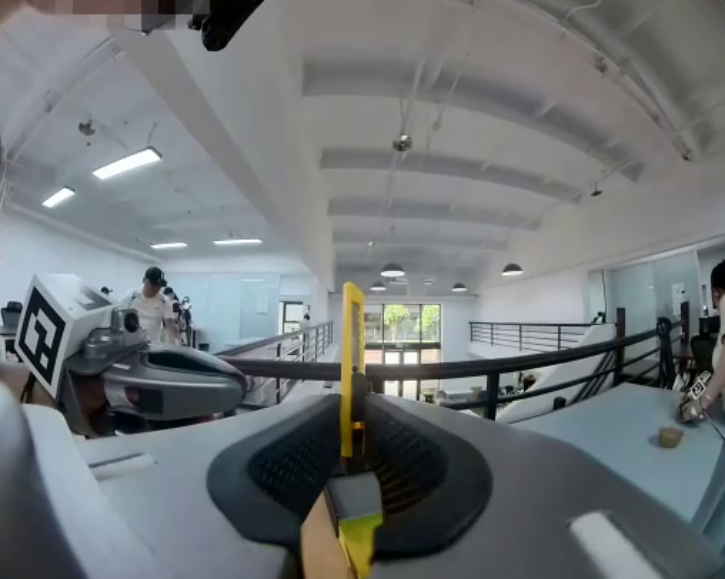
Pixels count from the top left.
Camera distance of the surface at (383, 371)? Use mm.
About 996 millimetres.
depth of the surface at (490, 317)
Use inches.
Looks like 274.5 inches.
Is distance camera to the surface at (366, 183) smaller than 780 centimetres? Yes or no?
Yes
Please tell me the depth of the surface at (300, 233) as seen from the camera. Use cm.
Close to 265.7 centimetres.
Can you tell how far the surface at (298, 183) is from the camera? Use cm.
Roughly 235.5 centimetres.
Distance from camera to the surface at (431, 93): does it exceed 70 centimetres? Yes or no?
Yes
